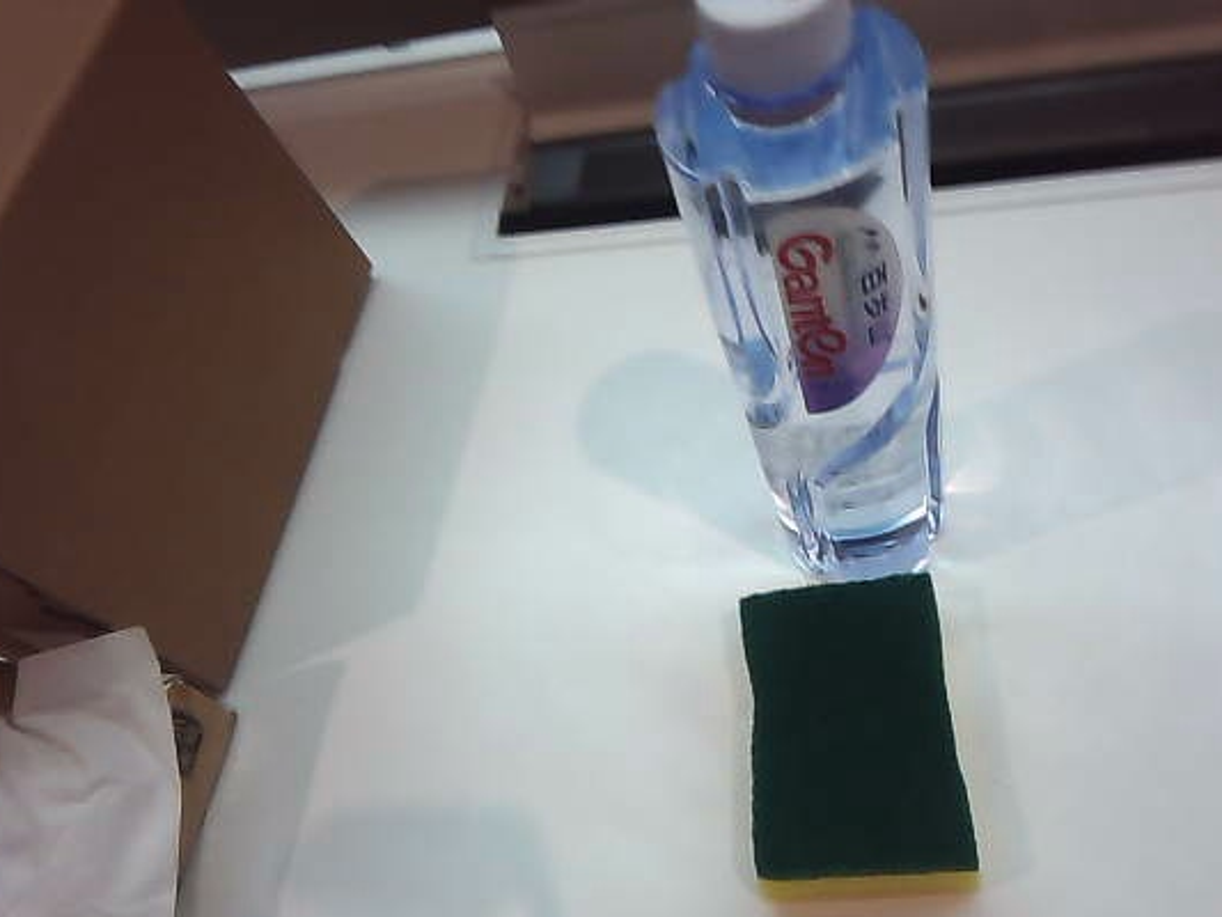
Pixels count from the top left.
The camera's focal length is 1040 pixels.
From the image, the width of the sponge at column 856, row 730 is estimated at sixty-seven millimetres.
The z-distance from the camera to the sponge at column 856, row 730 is three hundred forty-four millimetres.
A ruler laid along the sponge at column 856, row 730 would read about one hundred three millimetres.
